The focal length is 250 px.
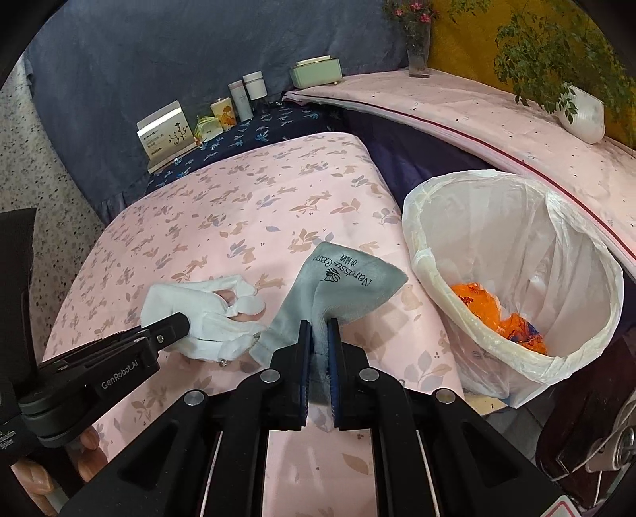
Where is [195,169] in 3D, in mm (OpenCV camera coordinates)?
(-363, -288, 616)

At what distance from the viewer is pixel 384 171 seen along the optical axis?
0.796 meters

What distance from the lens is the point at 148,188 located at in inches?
24.97

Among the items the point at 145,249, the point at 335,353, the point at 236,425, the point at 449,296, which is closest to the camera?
the point at 236,425

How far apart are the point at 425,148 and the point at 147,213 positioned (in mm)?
691

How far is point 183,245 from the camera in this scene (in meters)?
0.297

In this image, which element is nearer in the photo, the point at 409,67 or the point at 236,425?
the point at 236,425

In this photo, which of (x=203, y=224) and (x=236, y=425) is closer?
(x=236, y=425)

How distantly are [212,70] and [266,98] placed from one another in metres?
0.282

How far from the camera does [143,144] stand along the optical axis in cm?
71.6

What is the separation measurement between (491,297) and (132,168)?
1223mm

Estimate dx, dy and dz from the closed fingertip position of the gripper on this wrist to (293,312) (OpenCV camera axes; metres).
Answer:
(-0.016, -0.011, 0.010)

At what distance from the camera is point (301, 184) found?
324 millimetres

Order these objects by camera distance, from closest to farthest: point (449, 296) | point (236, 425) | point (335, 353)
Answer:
point (236, 425), point (335, 353), point (449, 296)

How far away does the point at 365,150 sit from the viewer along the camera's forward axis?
0.400 m

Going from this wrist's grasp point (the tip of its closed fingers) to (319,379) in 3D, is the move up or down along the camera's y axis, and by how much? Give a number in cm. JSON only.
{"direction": "down", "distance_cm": 1.8}

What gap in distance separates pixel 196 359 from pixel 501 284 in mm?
432

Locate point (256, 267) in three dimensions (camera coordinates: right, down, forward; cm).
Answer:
(-6.2, 0.0, 23.8)

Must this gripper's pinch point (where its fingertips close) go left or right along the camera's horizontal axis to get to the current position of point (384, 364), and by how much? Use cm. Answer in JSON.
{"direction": "right", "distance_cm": 4.2}

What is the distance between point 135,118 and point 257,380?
1141mm

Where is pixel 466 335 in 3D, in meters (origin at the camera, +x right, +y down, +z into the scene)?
(0.108, 0.050, 0.154)

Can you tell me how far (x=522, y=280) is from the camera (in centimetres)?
28.2

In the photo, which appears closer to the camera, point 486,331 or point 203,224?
point 486,331

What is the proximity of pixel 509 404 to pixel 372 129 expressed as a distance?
2.666ft

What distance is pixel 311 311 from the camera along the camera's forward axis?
5.29 inches

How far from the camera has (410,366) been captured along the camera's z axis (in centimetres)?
14.4

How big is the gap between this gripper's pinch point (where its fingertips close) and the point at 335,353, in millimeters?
40
